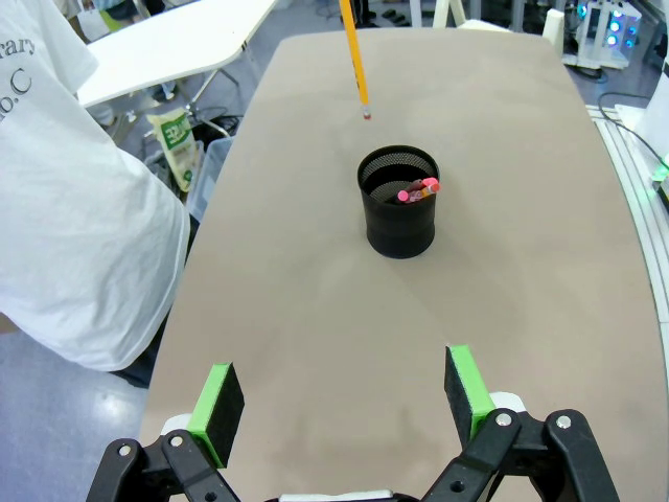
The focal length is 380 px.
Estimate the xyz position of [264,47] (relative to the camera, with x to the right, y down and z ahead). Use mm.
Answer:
(-557, -1625, 2558)

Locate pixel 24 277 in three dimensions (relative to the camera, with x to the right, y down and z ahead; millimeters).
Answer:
(-408, 23, 373)

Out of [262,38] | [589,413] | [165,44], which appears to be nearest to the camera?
[589,413]

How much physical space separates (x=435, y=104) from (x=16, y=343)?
253.7cm

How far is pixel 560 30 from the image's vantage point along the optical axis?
0.803 m

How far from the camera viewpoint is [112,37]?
116.6cm

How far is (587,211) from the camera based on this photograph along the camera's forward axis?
42.0 centimetres

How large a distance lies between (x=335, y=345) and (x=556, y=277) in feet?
0.866

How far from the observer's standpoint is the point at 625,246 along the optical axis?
0.385 m

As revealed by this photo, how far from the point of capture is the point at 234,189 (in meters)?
0.536

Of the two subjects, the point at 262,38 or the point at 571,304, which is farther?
the point at 262,38

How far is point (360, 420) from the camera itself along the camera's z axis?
1.150 ft

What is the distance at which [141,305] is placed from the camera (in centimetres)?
53.5

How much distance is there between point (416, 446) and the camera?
1.077 feet

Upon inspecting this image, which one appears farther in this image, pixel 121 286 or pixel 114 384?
pixel 114 384

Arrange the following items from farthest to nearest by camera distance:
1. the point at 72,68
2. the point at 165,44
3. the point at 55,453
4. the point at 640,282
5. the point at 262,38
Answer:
the point at 262,38
the point at 55,453
the point at 165,44
the point at 72,68
the point at 640,282

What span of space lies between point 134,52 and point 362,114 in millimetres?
907

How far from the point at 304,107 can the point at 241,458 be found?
536mm

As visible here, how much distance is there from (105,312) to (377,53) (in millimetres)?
666

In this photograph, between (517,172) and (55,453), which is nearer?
(517,172)

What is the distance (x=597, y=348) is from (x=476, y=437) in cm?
35.4

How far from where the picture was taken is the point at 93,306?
1.526ft

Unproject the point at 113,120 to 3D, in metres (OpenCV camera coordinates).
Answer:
(-2.028, -1.256, 2.852)
